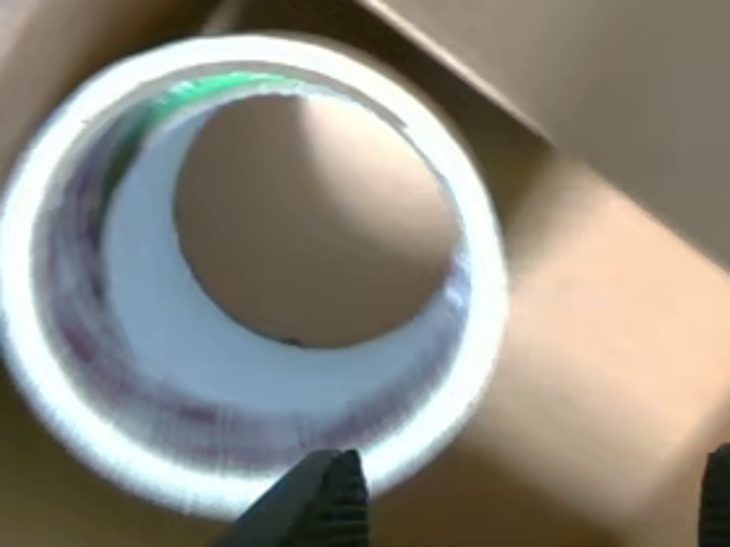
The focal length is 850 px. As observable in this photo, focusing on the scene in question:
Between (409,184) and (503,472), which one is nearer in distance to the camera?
(409,184)

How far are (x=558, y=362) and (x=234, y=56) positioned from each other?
138 millimetres

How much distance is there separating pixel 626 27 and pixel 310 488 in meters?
0.098

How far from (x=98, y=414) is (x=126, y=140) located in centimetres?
5.3

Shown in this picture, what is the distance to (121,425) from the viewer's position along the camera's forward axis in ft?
0.566

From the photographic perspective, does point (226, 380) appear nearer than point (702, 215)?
No

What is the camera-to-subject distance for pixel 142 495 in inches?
9.15

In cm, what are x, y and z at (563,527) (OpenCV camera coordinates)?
(6.1, 7.8, 26.1)

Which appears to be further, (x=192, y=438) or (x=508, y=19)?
(x=192, y=438)

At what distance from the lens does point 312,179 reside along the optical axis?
0.235 metres

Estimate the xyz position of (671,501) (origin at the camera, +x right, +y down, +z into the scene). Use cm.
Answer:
(9.0, 6.7, 24.4)

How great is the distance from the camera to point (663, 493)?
0.250 metres

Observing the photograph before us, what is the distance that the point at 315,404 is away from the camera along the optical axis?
208mm

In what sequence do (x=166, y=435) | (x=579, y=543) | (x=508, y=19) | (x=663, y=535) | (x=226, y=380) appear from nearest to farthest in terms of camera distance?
(x=508, y=19)
(x=166, y=435)
(x=226, y=380)
(x=663, y=535)
(x=579, y=543)

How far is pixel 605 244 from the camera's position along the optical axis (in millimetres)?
233

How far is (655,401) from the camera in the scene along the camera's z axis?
9.71 inches

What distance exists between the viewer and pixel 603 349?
242 mm

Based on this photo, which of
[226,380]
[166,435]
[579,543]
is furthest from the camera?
[579,543]

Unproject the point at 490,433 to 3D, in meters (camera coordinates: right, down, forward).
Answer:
(0.038, 0.047, 0.253)

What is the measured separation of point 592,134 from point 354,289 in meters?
0.120

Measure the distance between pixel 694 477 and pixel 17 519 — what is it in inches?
6.80

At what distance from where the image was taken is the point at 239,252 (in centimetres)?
24.3

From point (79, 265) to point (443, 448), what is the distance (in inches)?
4.72
